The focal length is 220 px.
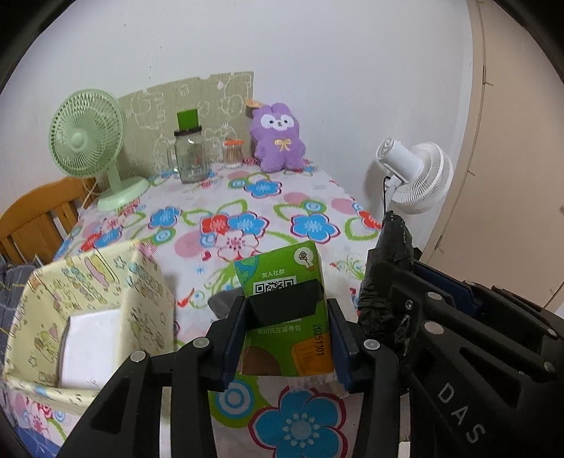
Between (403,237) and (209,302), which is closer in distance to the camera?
(403,237)

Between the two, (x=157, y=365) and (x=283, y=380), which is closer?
(x=157, y=365)

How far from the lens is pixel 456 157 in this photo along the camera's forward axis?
2.814 feet

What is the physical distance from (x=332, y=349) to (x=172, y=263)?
273mm

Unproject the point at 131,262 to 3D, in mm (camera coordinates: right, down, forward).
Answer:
(-131, 14, 153)

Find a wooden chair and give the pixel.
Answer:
[35,218]

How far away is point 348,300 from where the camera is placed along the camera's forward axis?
0.810 feet

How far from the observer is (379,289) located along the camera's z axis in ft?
0.372

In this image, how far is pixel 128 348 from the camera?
10.3 cm

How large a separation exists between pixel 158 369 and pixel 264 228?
0.302 m

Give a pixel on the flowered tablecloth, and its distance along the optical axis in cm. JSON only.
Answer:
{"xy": [247, 197], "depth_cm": 43.9}

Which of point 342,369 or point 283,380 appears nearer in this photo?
point 342,369

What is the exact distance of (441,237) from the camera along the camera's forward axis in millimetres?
1071

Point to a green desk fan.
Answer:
[86,141]

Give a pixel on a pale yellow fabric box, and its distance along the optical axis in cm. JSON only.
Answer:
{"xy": [106, 282], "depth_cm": 17.9}

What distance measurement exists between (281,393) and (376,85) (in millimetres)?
878

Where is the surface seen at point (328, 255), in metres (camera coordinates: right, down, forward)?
(0.064, 0.012, 0.307)

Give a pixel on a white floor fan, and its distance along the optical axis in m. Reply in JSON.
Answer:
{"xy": [415, 176], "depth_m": 0.615}

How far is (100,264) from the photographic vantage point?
0.549 ft

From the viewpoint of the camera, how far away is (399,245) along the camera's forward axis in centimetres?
11.4

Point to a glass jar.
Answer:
(190, 155)

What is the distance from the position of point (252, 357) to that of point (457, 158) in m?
1.371

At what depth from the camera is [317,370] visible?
0.092 metres
